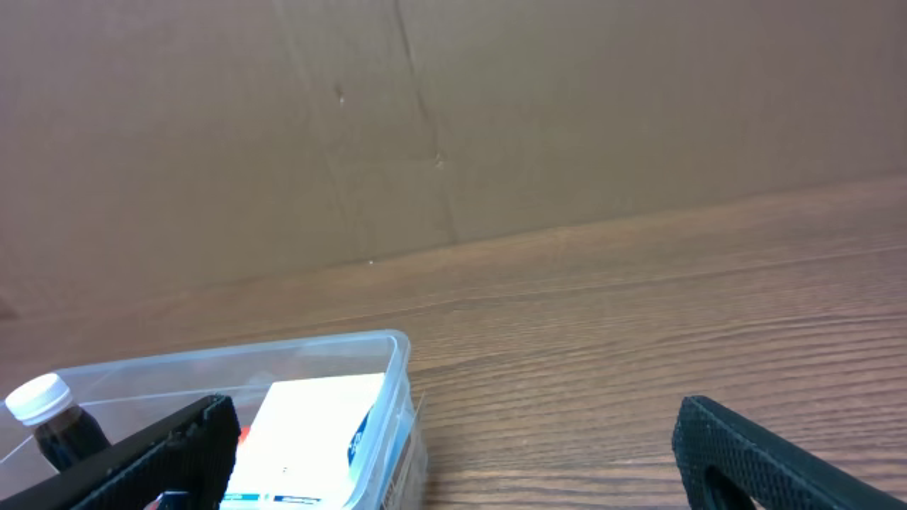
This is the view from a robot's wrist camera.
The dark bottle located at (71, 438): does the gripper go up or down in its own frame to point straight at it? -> Down.
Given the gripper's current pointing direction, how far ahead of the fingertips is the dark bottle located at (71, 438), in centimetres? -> 16.1 centimetres.
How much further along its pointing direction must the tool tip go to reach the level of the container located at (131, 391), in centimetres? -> 21.7 centimetres.
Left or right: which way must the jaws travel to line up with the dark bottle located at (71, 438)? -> Left.
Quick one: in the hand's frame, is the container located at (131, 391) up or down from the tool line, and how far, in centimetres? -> Down: 18.5 centimetres.
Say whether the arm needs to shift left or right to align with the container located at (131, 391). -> Left.
